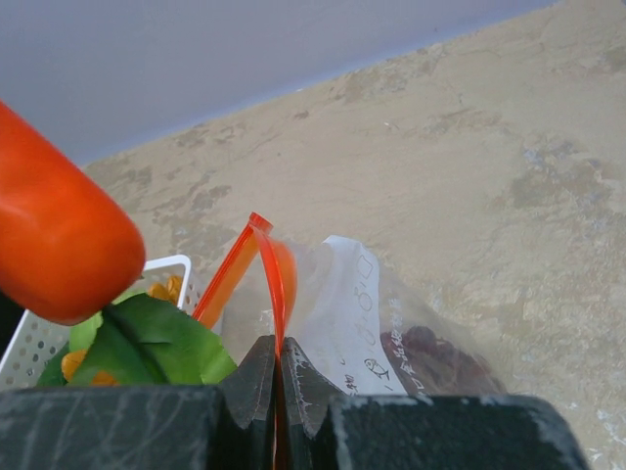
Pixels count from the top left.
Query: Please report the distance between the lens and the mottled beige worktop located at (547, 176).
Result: 16.3 inches.
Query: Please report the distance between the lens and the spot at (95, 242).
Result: 4.8 inches.
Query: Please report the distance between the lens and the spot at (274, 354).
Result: 4.7 inches.
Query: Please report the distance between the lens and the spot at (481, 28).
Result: 23.2 inches.
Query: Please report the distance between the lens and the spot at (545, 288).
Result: 13.8 inches.
